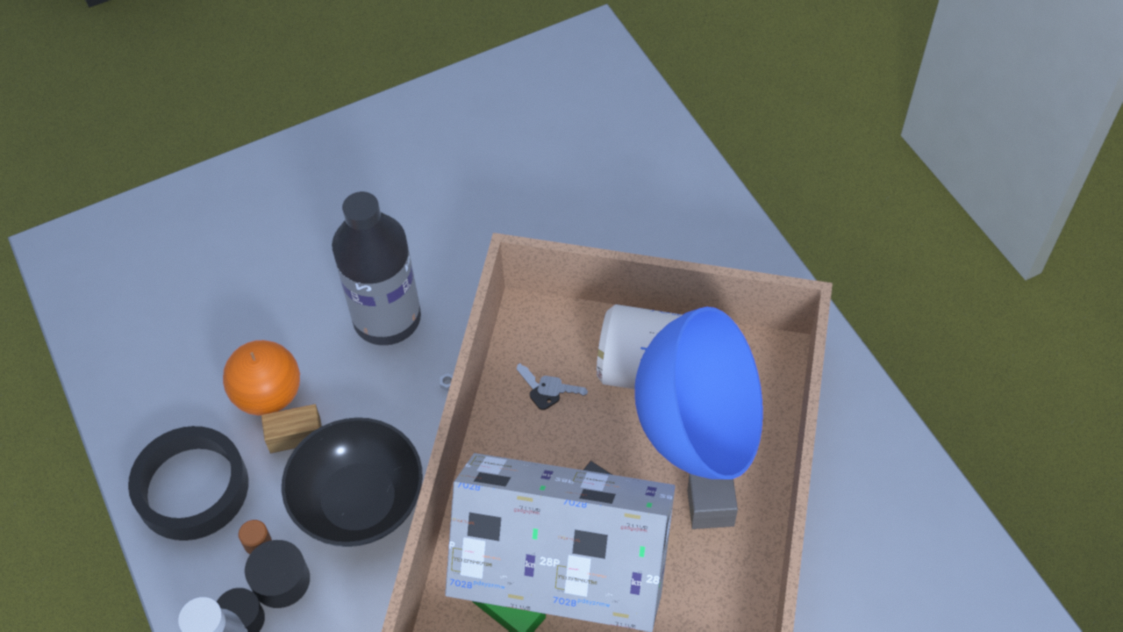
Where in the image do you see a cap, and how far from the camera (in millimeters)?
[244, 607], 1085 millimeters

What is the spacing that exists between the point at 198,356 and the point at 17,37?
70.21 inches

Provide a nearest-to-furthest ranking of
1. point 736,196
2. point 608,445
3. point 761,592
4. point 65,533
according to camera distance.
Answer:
point 761,592, point 608,445, point 736,196, point 65,533

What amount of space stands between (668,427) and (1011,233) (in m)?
1.50

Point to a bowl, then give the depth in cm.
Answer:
(352, 482), 116.5 cm

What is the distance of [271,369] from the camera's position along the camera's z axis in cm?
116.6

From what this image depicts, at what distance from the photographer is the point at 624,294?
1243 millimetres

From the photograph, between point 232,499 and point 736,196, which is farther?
point 736,196

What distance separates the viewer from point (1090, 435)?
2.20 meters

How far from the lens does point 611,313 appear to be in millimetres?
1173

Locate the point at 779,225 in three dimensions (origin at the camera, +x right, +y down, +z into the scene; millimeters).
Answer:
(389, -162, 2446)

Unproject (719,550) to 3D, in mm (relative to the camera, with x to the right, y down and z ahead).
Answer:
(130, 193, 1125)

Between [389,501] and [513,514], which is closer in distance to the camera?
[513,514]

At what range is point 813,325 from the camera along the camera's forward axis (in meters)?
1.21

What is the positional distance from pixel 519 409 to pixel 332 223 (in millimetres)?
279

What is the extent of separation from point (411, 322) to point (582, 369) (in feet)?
0.53

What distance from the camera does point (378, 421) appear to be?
1.16 metres

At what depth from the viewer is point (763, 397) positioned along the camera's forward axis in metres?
1.20

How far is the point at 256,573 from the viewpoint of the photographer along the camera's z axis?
1097mm
